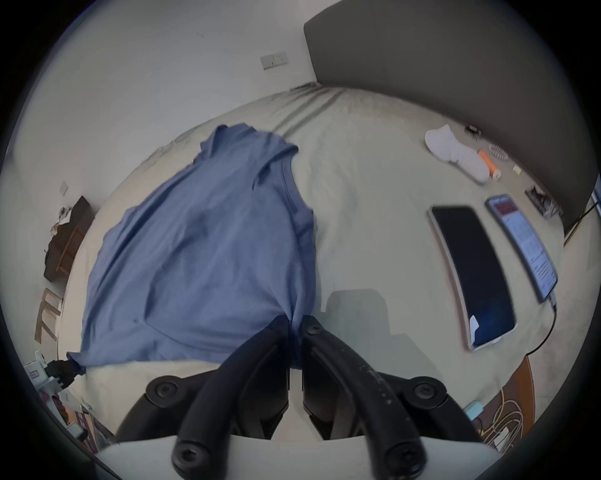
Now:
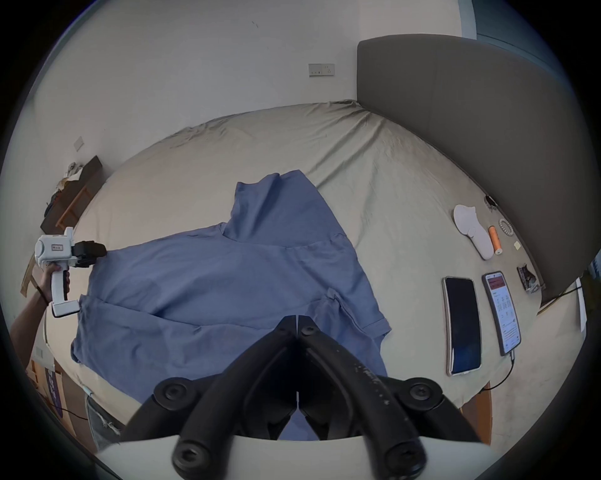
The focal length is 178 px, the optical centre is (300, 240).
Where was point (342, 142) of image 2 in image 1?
[295, 113]
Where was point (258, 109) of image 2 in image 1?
[221, 113]
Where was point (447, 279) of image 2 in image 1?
[434, 210]
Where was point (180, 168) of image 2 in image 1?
[149, 182]
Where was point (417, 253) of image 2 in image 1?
[383, 187]
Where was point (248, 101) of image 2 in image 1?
[210, 108]
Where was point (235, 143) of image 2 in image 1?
[196, 146]
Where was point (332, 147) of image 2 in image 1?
[284, 120]
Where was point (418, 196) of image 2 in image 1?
[380, 136]
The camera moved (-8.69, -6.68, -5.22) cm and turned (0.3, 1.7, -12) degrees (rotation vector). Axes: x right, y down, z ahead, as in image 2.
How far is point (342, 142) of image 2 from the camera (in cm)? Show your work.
In image 1: (295, 113)
Lens distortion: too large to triangulate
Depth by eye ≈ 52.5 cm
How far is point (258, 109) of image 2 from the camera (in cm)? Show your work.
In image 1: (221, 113)
Lens distortion: too large to triangulate
Depth by eye ≈ 100.6 cm
